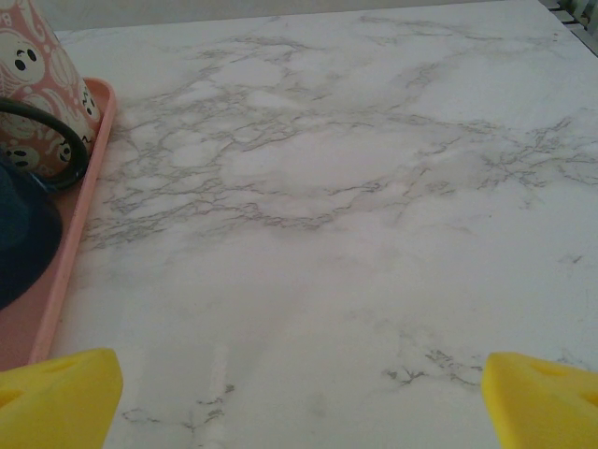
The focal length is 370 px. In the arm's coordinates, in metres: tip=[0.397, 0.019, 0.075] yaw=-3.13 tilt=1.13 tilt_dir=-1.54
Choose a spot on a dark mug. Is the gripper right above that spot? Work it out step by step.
Dark mug: at (19, 235)
Where the gripper would land: (309, 424)
Gap right in the image ≈ -0.134 m
Gap up in the image ≈ 0.074 m
Image right, in the arm's axes = (cos(yaw), sin(yaw)) = (cos(-3.13), sin(-3.13)) = (-1.000, -0.012)
Image up, in the arm's axes = (-sin(yaw), cos(yaw)) = (0.012, -1.000)
Move = gap right × image right + gap up × image up = -0.134 × (-1.000, -0.012) + 0.074 × (0.012, -1.000) = (0.135, -0.072) m
Target = tip + move = (0.397, 0.019) + (0.135, -0.072) = (0.532, -0.053) m
Length of the move = √(0.135² + (-0.072)²) = 0.153 m
Lined up (within 0.02 m)? 0.153 ≥ 0.02, so no
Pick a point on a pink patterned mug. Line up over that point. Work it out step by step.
Pink patterned mug: at (33, 56)
Where the gripper would land: (309, 424)
Gap right in the image ≈ -0.138 m
Gap up in the image ≈ 0.156 m
Image right, in the arm's axes = (cos(yaw), sin(yaw)) = (cos(-3.13), sin(-3.13)) = (-1.000, -0.012)
Image up, in the arm's axes = (-sin(yaw), cos(yaw)) = (0.012, -1.000)
Move = gap right × image right + gap up × image up = -0.138 × (-1.000, -0.012) + 0.156 × (0.012, -1.000) = (0.140, -0.154) m
Target = tip + move = (0.397, 0.019) + (0.140, -0.154) = (0.537, -0.135) m
Length of the move = √(0.140² + (-0.154)²) = 0.208 m
Lined up before moving (within 0.02 m)? 0.208 ≥ 0.02, so no
